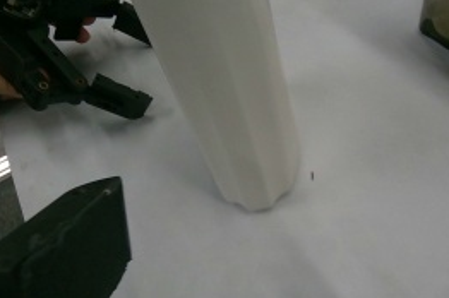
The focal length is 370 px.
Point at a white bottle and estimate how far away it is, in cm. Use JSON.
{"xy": [199, 0], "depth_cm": 12.7}
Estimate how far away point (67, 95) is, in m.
0.238
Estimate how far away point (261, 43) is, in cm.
15.1
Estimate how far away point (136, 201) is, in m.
0.236
